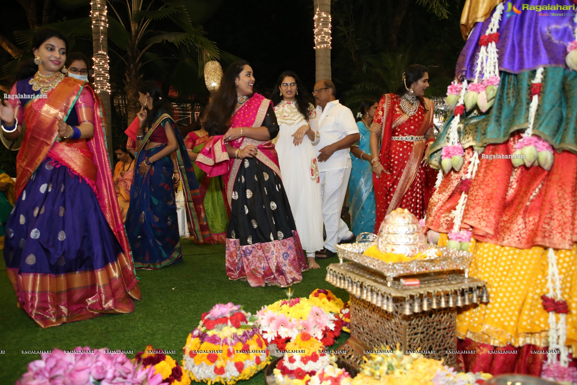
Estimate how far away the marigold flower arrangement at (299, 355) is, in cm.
200.8
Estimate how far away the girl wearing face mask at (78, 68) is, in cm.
385.7
